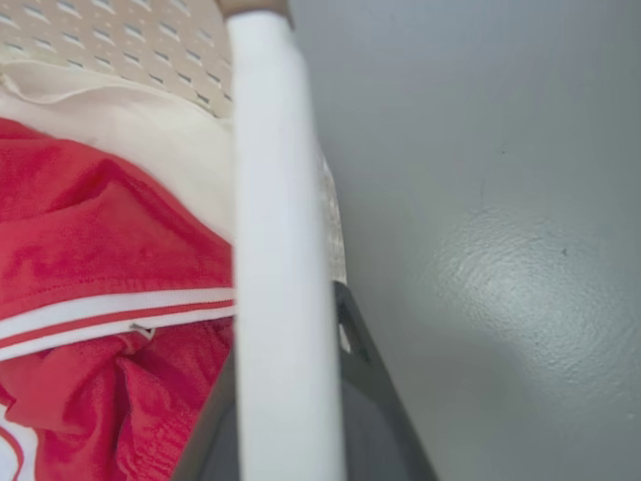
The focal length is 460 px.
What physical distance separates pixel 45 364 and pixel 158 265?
0.168 ft

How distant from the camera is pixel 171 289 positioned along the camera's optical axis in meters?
0.15

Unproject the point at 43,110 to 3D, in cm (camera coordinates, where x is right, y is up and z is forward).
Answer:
(-11.0, 5.2, 17.5)

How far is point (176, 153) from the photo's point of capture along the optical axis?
183 mm

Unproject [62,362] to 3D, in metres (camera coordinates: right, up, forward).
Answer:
(-0.088, -0.042, 0.148)

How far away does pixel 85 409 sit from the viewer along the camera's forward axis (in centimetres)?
15.3

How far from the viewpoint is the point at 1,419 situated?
0.513 feet

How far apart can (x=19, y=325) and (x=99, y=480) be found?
0.206 feet

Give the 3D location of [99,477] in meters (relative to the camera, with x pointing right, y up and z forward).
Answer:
(-0.078, -0.084, 0.152)

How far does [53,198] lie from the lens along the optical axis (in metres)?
0.16

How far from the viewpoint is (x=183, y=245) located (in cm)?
16.9

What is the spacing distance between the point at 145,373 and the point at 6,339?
4.7 cm

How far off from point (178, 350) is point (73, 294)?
48mm

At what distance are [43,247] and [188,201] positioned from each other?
2.20 inches

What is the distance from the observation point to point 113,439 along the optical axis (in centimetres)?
15.7

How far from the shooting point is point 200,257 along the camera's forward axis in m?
0.17

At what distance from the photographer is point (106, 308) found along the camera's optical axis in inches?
5.61
